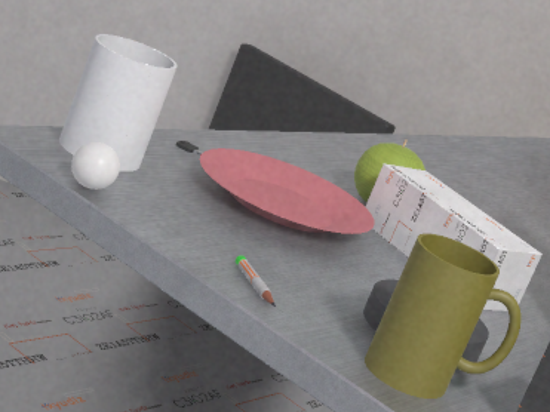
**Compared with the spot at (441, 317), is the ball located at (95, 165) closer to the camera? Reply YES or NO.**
NO.

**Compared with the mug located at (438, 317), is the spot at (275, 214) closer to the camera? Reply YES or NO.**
NO.

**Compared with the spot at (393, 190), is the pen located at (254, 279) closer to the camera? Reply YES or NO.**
YES.

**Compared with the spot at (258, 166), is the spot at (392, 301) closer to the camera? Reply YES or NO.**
YES.

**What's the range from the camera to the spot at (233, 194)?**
1.33 metres.

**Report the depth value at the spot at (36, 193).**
1.22 metres.

